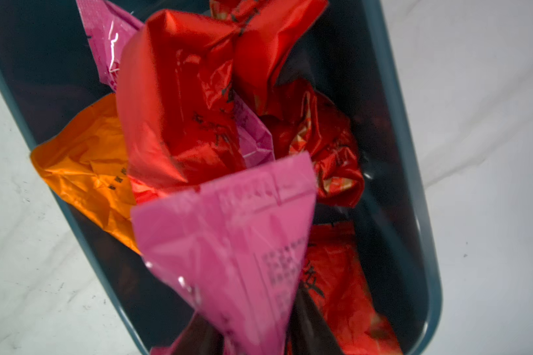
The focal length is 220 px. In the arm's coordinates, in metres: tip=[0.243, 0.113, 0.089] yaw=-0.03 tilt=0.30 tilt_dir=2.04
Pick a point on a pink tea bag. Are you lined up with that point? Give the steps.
Pink tea bag: pixel (109, 25)
Going straight down, the gripper lands at: (275, 221)
Error right in the image ≈ -0.077 m
Error up in the image ≈ 0.111 m
Image right, in the arm's axes = (cos(yaw), sin(yaw)) = (cos(-0.03), sin(-0.03)) = (1.000, -0.030)
Image up, in the arm's axes = (-sin(yaw), cos(yaw)) = (0.030, 1.000)
Move = error right · image right + error up · image up = -0.077 · (1.000, -0.030) + 0.111 · (0.030, 1.000) = (-0.074, 0.113) m
Goal = tip + move = (0.243, 0.113) + (-0.074, 0.113) = (0.169, 0.226) m
Distance to move = √((-0.074)² + 0.113²) = 0.135 m
Lined up (within 0.02 m)? 0.135 ≥ 0.02, so no
